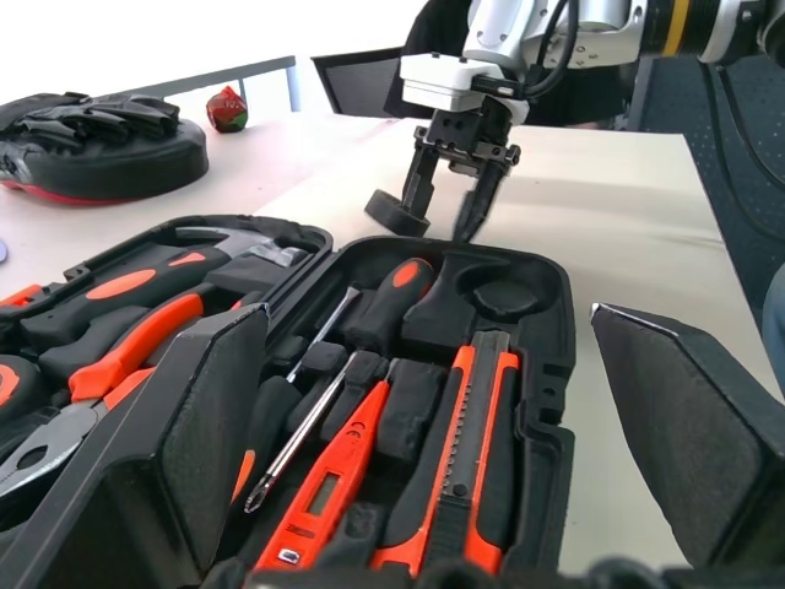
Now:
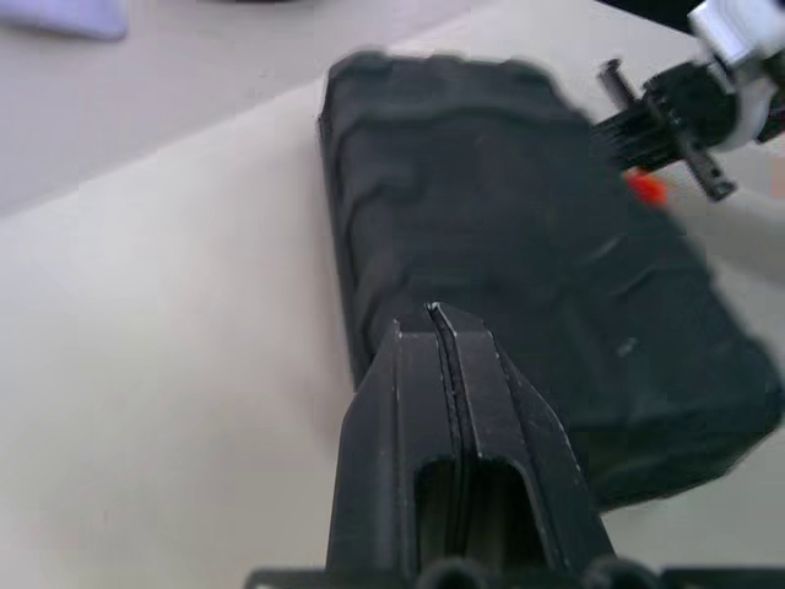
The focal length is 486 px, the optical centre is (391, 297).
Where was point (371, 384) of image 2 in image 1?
on the gripper
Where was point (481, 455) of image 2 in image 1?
on the gripper
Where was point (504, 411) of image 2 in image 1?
on the gripper
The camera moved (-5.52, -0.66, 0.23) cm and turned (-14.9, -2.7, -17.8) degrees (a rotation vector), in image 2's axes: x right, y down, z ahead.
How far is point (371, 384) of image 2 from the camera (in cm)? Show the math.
Match in image 1: it moves with the camera, so can't triangulate
Depth by eye ≈ 7.0 cm
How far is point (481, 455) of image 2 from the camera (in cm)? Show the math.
Match in image 1: it moves with the camera, so can't triangulate
Depth by eye ≈ 5.9 cm
